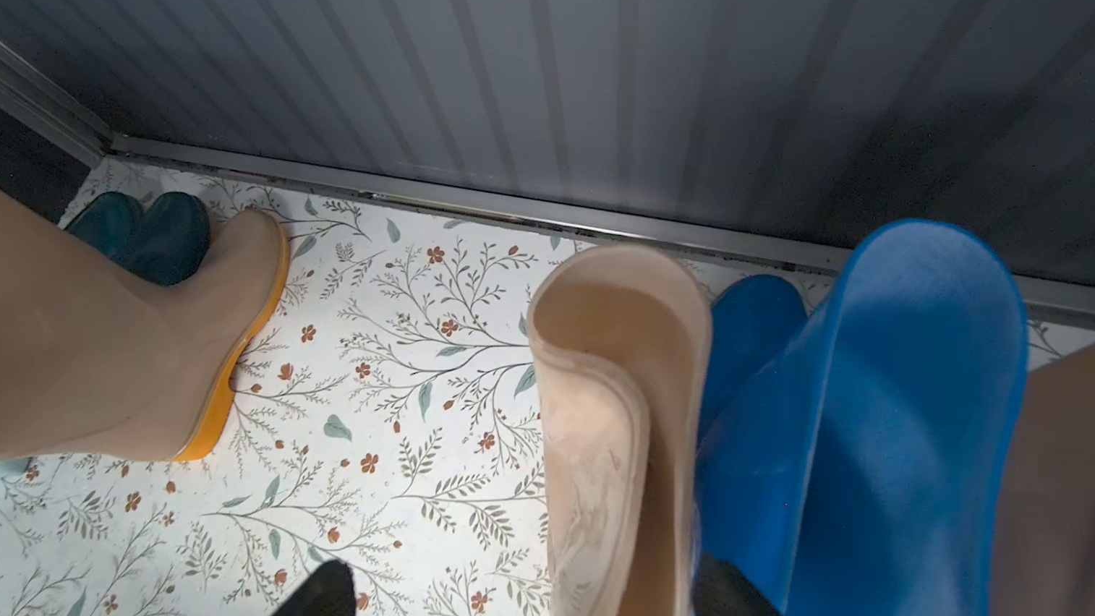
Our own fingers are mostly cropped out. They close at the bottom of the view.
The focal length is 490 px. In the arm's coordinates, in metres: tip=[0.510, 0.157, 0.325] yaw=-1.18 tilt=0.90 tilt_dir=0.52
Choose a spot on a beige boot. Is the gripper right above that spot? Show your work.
Beige boot: pixel (24, 352)
Going straight down, the gripper lands at: (596, 561)
Offset right in the image ≈ -0.353 m
Offset up in the image ≈ 0.112 m
Image right, in the arm's axes = (cos(yaw), sin(yaw)) = (cos(-1.18), sin(-1.18)) = (0.381, -0.925)
Image up, in the arm's axes = (-sin(yaw), cos(yaw)) = (0.925, 0.381)
Move = offset right × image right + offset up × image up = -0.353 × (0.381, -0.925) + 0.112 × (0.925, 0.381) = (-0.031, 0.369) m
Target = tip + move = (0.510, 0.157) + (-0.031, 0.369) = (0.479, 0.526) m
Distance to move = √((-0.031)² + 0.369²) = 0.370 m
Lined up (within 0.02 m)? 0.370 ≥ 0.02, so no
